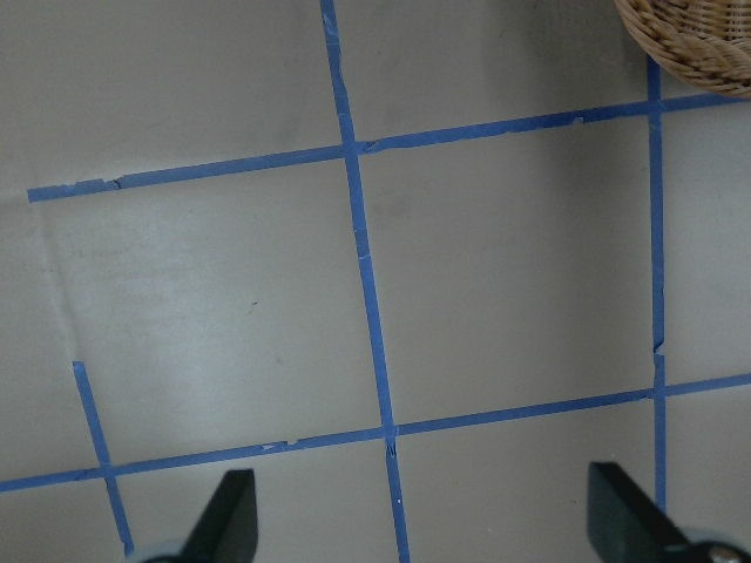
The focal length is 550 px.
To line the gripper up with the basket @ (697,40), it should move 217 millimeters right and 205 millimeters up.
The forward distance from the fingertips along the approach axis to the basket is 255 millimeters.
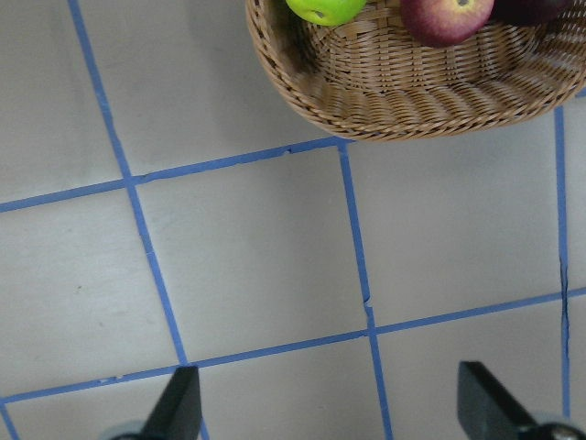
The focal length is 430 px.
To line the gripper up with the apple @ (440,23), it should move 111 millimeters right and 201 millimeters up.
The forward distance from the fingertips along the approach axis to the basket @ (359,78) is 290 millimeters.
